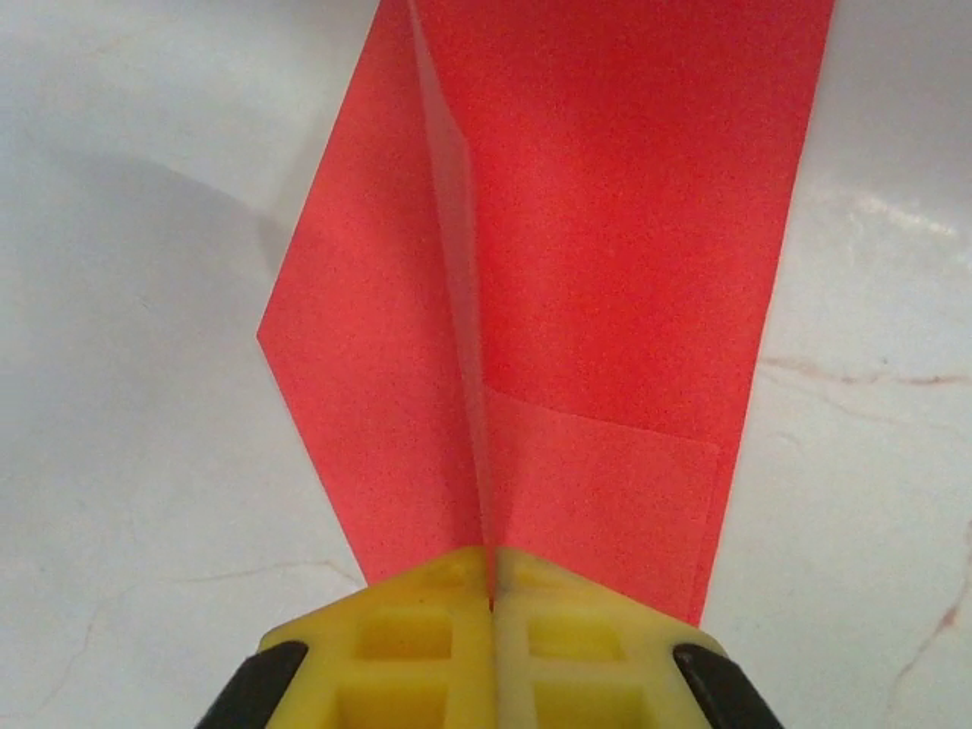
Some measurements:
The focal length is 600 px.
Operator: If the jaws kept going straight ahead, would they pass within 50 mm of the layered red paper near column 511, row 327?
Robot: Yes
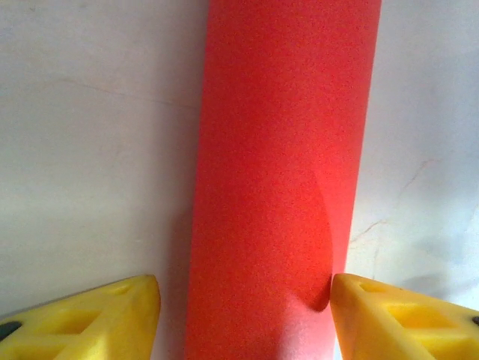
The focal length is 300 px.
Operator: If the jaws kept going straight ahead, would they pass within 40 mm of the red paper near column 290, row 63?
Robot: No
